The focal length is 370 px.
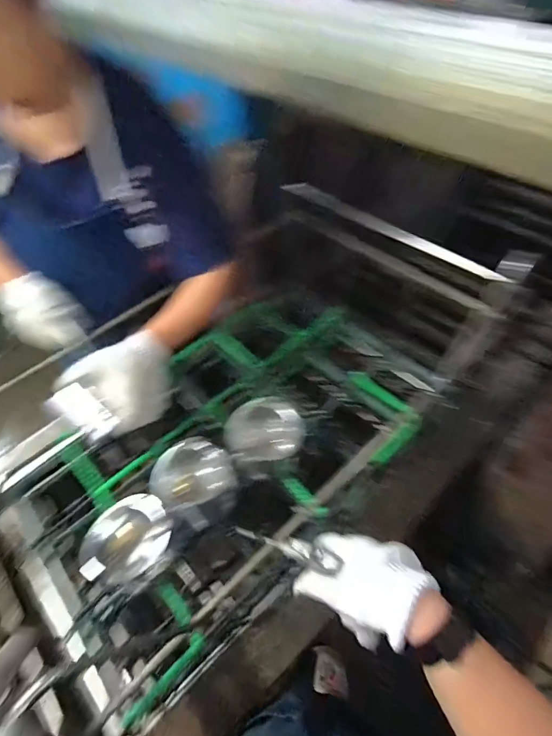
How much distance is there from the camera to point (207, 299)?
0.69 metres

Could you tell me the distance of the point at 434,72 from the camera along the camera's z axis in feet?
2.44

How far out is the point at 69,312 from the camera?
0.65 meters

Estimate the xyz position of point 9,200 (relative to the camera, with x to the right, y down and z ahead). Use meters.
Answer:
(-0.421, -0.260, 0.607)

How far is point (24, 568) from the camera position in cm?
61.1

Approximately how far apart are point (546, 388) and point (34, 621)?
3.104 feet

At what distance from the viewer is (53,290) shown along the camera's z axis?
656 mm

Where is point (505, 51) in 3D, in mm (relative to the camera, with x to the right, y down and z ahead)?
(381, -520, 688)

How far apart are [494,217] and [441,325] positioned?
0.22 meters

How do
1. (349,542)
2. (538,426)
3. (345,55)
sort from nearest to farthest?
(349,542)
(538,426)
(345,55)

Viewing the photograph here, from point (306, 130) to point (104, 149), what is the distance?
17.68 inches

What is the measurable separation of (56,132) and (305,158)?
510 mm

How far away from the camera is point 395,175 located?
85.5 cm

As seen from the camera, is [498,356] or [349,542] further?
[498,356]

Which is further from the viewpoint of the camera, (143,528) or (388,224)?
(388,224)

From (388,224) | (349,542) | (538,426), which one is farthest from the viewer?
(388,224)

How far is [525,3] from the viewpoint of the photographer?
1.69 meters

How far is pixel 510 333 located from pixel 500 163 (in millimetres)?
318

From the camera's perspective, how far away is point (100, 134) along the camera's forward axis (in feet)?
1.86

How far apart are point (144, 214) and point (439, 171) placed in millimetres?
601

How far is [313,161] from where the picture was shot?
0.88m

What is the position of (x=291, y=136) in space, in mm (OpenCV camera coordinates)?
(31, -484, 847)
